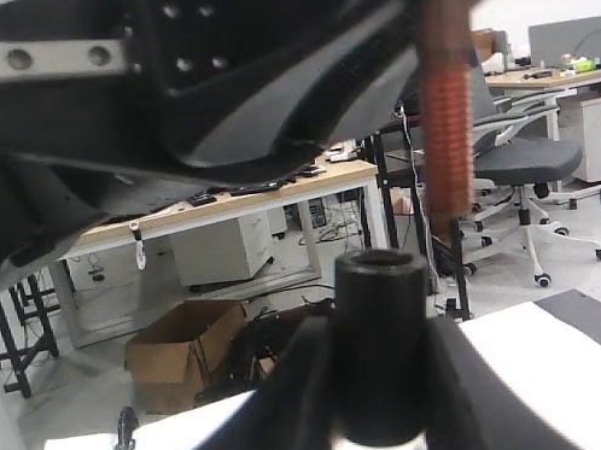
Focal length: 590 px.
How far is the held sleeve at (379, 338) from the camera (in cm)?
10.8
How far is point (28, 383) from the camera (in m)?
2.432
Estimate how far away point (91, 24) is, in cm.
13.2
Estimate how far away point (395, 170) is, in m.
2.195
